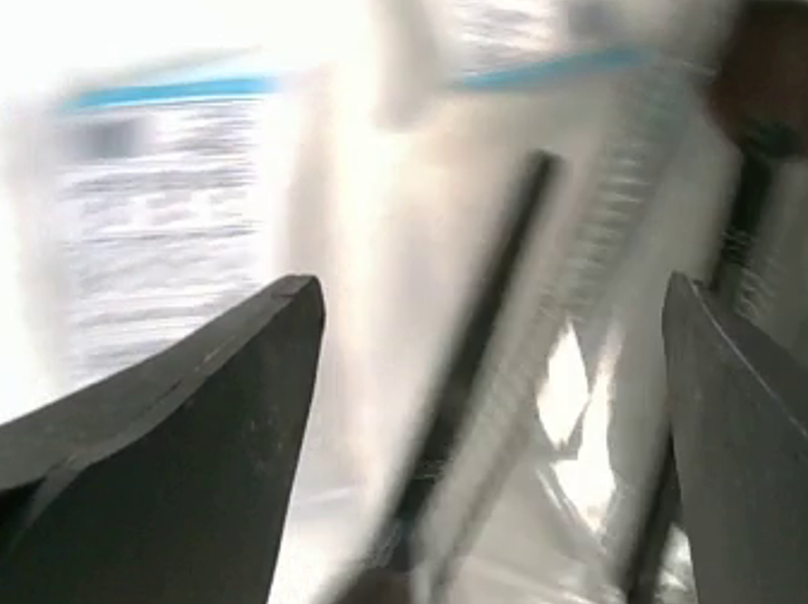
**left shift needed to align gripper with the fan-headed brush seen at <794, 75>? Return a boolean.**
False

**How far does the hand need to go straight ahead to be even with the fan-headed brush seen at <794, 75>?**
12.6cm

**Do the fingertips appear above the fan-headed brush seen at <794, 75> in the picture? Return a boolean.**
False

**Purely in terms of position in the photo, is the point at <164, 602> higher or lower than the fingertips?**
Lower

